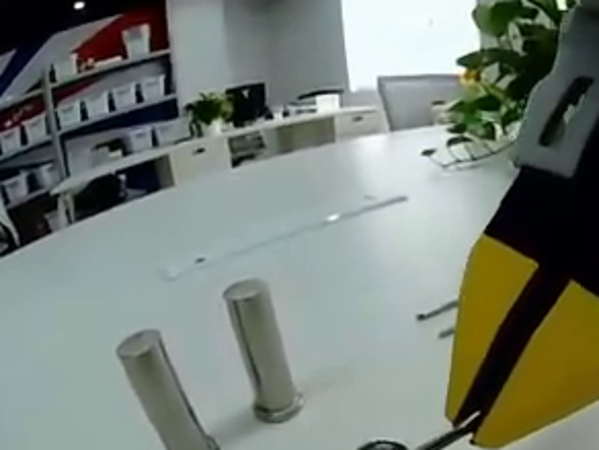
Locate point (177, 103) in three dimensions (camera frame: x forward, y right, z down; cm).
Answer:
(516.6, -153.8, -155.3)

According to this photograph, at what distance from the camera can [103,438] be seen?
0.648 feet

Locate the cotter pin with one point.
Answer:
(440, 442)

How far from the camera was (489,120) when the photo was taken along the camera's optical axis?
2.216ft

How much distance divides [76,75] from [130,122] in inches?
37.40

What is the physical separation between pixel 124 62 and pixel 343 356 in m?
5.44

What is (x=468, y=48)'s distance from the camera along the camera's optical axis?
9.741 ft

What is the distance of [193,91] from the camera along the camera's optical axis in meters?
5.25

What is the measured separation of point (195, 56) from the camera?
5220 mm

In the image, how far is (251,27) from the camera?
5.52 meters

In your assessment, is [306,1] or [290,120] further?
[306,1]

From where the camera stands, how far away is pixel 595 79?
0.09m

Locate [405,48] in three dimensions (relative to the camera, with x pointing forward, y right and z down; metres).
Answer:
(3.614, 0.854, -1.623)

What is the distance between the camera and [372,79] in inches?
162.99

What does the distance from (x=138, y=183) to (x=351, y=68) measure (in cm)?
249.6

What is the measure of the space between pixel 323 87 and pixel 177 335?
196.46 inches

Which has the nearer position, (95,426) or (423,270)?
(95,426)
